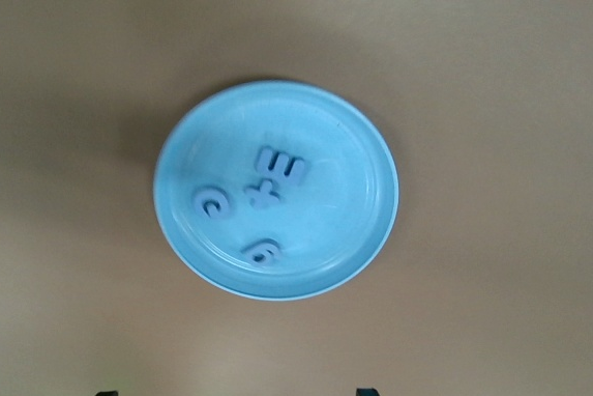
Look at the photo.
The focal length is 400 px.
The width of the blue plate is nineteen centimetres.
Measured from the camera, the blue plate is thirty-four centimetres away.
